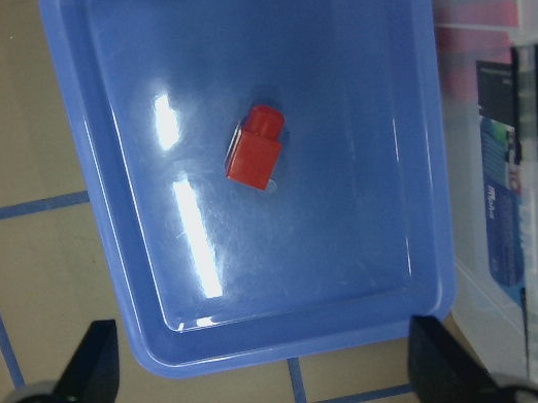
Query: How much higher or lower than the tool line is the red block, as seen by the wrist camera in inches? Digits only. Use signs: + is up.
Result: +1.7
Query: Does the TCP fall short of the red block after 11 in along its heading?
Result: No
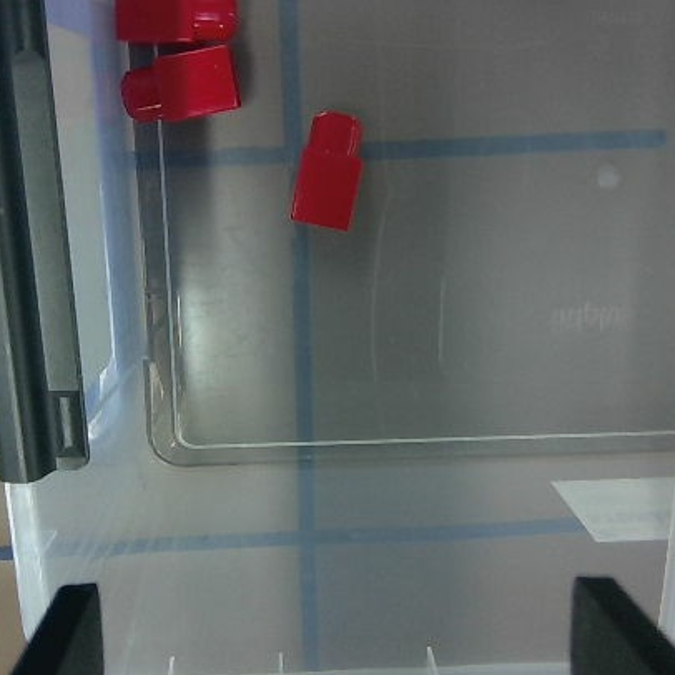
Query: How much higher or lower than the tool line is the red block @ 328,177, as seen by the wrist camera in inches? Digits only. Count up as positive.
Result: +4.1
